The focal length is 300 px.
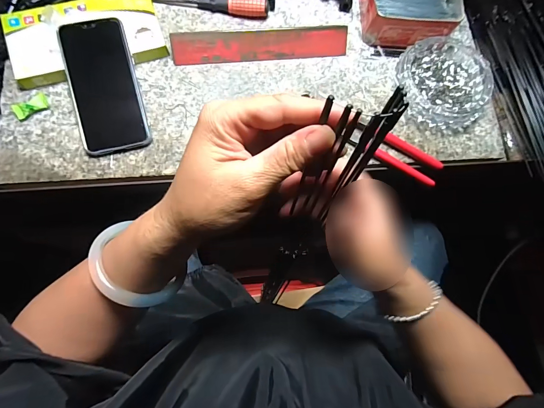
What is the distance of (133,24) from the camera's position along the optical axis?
37.6 centimetres

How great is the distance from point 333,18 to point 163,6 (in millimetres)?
242

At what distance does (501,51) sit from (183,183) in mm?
528

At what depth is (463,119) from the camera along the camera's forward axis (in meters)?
0.385

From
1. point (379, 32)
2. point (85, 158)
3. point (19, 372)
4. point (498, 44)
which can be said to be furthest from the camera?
point (498, 44)

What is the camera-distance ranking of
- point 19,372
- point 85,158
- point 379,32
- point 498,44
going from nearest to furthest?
point 19,372
point 85,158
point 379,32
point 498,44

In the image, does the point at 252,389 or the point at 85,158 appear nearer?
the point at 252,389

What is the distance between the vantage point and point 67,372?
8.47 inches

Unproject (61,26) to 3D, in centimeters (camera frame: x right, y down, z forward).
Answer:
(-24.8, -20.9, 35.0)

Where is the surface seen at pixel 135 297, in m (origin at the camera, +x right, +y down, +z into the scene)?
(-0.096, 0.065, 0.209)

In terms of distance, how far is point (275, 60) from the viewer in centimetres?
40.6

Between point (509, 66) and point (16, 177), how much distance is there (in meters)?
0.680

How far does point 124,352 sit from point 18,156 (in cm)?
30.7

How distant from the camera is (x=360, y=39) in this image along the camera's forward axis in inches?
16.71

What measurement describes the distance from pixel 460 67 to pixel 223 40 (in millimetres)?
325

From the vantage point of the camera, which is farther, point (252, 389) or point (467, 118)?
point (467, 118)

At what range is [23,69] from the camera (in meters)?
0.351

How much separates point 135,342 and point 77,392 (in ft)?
0.881

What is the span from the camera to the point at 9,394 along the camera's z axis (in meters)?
0.198

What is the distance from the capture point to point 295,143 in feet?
0.529

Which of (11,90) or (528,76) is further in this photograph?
(528,76)

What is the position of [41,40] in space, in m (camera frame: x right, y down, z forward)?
(-0.283, -0.201, 0.364)

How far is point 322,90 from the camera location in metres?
0.403
